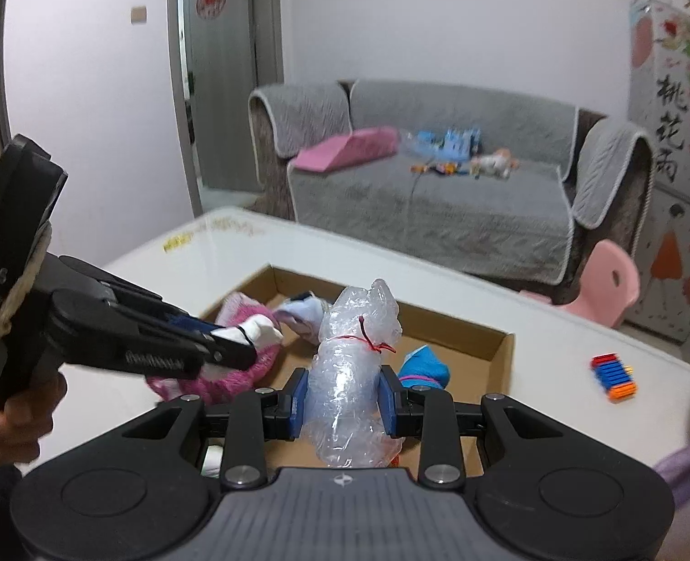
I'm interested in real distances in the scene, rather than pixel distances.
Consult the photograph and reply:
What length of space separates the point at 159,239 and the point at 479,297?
62.5 cm

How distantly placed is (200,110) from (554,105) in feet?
7.539

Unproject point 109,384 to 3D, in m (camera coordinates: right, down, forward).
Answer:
(-0.288, 0.123, 0.325)

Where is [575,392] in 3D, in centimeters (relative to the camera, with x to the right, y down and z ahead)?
(25.9, 12.2, 29.9)

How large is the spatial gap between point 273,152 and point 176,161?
539 millimetres

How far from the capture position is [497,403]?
0.084 metres

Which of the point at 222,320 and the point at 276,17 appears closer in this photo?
the point at 222,320

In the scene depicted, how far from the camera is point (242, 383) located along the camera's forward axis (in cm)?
28.9

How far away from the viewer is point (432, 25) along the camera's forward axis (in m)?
1.310

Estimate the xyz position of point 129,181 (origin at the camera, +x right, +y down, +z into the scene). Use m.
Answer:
(-1.013, -0.478, 1.318)

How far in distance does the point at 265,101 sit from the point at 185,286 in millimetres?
1100

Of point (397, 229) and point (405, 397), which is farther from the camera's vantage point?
point (397, 229)

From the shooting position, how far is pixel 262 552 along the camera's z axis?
1.39 inches

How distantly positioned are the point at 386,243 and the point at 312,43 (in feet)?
4.644

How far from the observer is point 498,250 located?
1031mm

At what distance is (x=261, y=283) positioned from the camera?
1.366 ft

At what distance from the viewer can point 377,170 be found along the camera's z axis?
1267 millimetres

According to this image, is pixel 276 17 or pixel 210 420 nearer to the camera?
pixel 210 420

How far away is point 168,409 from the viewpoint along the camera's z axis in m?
0.078

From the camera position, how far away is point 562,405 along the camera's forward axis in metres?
0.288

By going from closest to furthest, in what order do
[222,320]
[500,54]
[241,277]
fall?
[222,320] < [241,277] < [500,54]

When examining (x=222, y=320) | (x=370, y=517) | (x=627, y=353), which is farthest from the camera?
(x=627, y=353)

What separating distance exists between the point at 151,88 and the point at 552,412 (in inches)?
71.06
